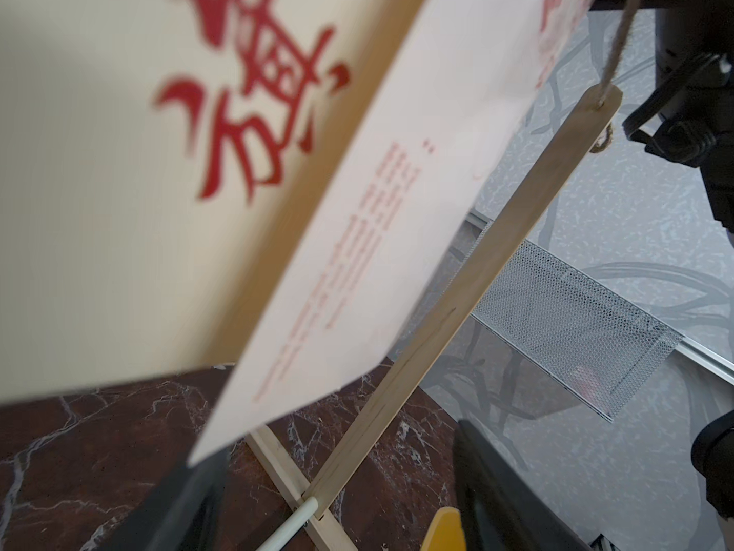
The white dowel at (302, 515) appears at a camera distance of 33.7 cm.
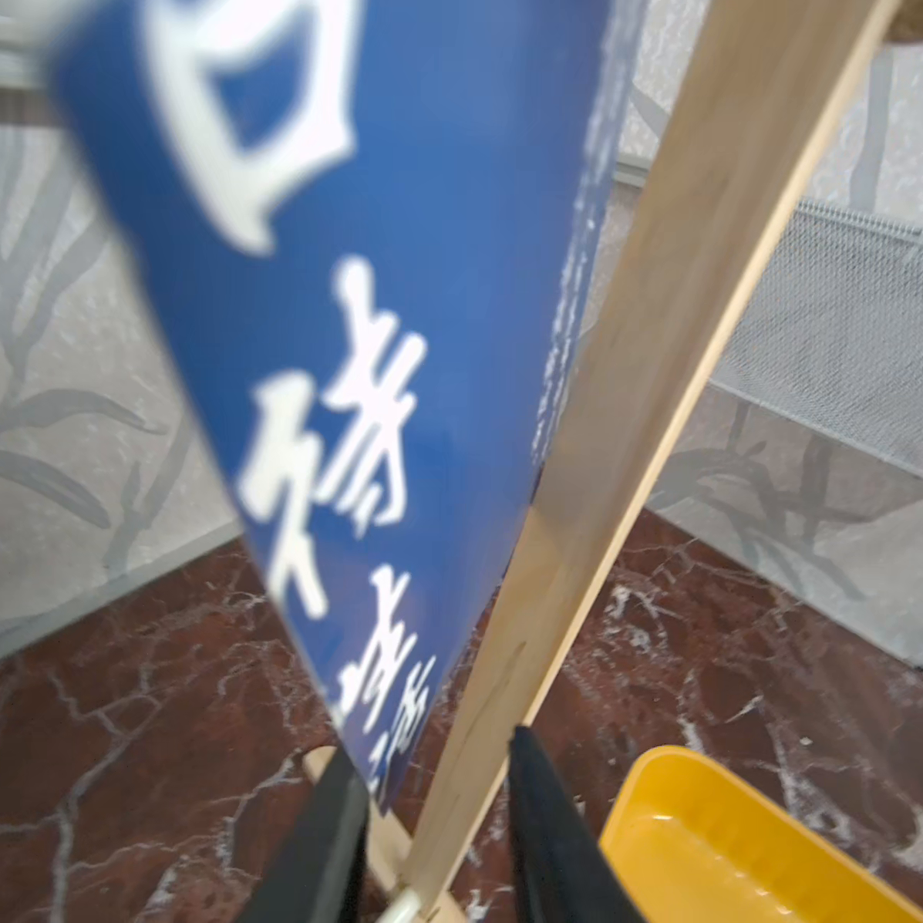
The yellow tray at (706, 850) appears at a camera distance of 38.3 cm.
